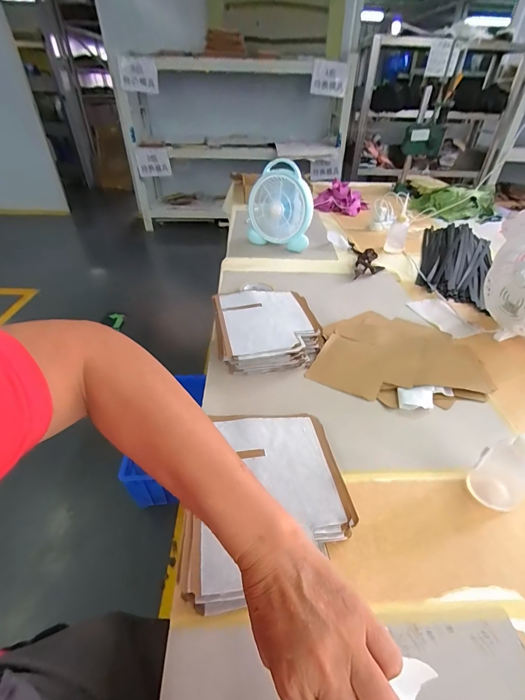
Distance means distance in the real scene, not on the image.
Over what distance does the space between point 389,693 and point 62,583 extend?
119.1cm

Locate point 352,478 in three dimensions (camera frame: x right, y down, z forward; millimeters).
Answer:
(134, 191, 471)

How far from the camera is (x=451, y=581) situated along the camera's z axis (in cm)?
36.0

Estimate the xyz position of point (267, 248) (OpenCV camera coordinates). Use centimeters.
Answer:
(1.8, -33.7, 116.6)

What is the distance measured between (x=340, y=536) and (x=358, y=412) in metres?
0.24

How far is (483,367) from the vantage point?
26.56 inches

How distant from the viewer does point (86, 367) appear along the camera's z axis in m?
0.26

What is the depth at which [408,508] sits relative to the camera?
432 millimetres

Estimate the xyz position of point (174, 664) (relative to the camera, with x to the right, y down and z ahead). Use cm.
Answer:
(-8.6, 30.9, 30.1)

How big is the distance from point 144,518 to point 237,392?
868mm

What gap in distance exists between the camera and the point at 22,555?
3.210 feet

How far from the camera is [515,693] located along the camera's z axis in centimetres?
28.2

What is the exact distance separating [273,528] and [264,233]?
1.03 m

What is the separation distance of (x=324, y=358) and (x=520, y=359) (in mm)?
427

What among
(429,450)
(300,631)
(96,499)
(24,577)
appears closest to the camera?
(300,631)

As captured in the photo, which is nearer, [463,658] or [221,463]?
[221,463]

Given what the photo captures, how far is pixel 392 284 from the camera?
0.98m

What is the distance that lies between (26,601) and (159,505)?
17.32 inches

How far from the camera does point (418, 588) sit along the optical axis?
1.158ft

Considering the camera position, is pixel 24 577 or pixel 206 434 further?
pixel 24 577

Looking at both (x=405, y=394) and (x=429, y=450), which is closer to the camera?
(x=429, y=450)

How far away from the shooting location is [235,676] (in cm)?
30.5

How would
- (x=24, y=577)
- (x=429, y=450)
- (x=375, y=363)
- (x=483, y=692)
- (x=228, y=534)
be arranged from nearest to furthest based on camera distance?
(x=228, y=534)
(x=483, y=692)
(x=429, y=450)
(x=375, y=363)
(x=24, y=577)
